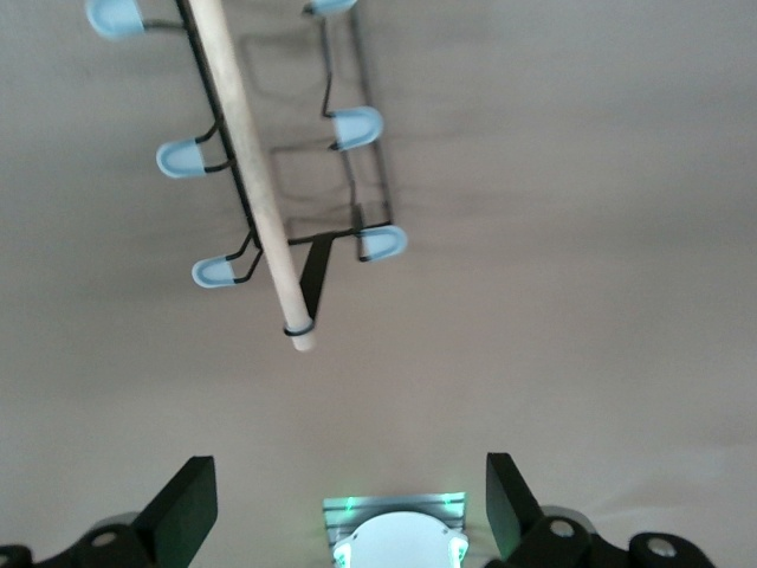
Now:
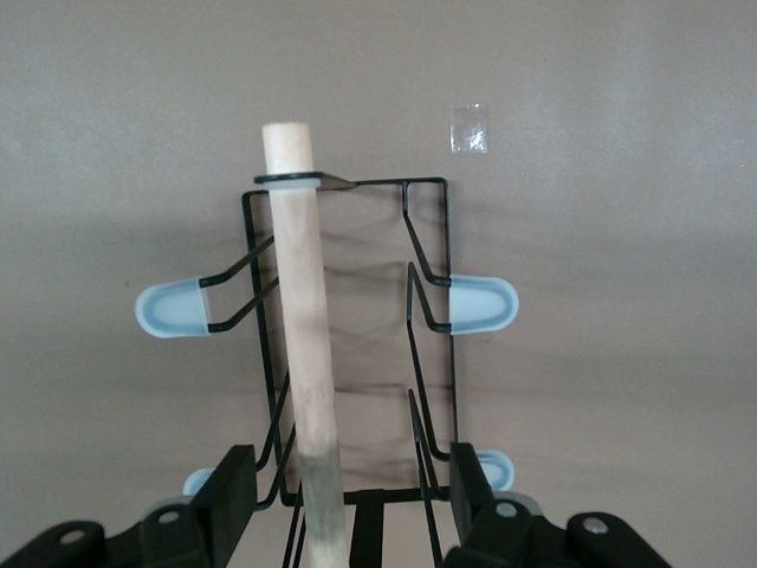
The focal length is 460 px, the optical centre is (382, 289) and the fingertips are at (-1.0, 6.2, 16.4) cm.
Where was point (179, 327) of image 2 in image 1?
[121, 26]
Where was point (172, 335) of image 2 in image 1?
[117, 35]
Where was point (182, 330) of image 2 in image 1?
[124, 29]
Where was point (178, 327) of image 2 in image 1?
[120, 26]
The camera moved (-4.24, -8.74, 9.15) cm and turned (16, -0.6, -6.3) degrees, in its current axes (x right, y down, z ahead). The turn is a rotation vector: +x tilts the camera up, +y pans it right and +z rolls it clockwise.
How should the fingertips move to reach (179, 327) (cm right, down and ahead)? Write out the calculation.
In image 1: (121, 26)
Lens distortion: small
With the camera's turn undone = (121, 26) rotated by (-16, 0.6, 6.3) degrees = (176, 155)
Shift in y = 155 - 327 = -172 px
Pixels from centre = 155 - 289 = -134 px
Depth = (focal length * move down - pixels from centre * move ahead) / shift = (460 * (-8.74) - (-134) * 9.15) / (-172) = (-4020.4 - (-1226.1)) / (-172) = -2794.3 / (-172) = 16.2 cm
Right of the camera = (x - centre x) * depth / focal length = (179 - 382) * 16.2 / 460 = -7.1 cm
Down from the camera = (y - centre y) * depth / focal length = (327 - 289) * 16.2 / 460 = 1.3 cm
Offset = (right, down, depth) - fingertips = (-7.1, 1.3, 16.2) - (-1.0, 6.2, 16.4) = (-6.1, -4.9, -0.2) cm
Is that point where the fingertips would close? no
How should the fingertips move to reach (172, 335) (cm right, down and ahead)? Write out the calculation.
In image 1: (117, 35)
Lens distortion: small
With the camera's turn undone = (117, 35) rotated by (-16, 0.6, 6.3) degrees = (171, 161)
Shift in y = 161 - 335 = -174 px
Pixels from centre = 161 - 289 = -128 px
Depth = (focal length * move down - pixels from centre * move ahead) / shift = (460 * (-8.74) - (-128) * 9.15) / (-174) = (-4020.4 - (-1171.2)) / (-174) = -2849.2 / (-174) = 16.4 cm
Right of the camera = (x - centre x) * depth / focal length = (172 - 382) * 16.4 / 460 = -7.5 cm
Down from the camera = (y - centre y) * depth / focal length = (335 - 289) * 16.4 / 460 = 1.6 cm
Offset = (right, down, depth) - fingertips = (-7.5, 1.6, 16.4) - (-1.0, 6.2, 16.4) = (-6.5, -4.6, 0.0) cm
Is that point where the fingertips would close? no
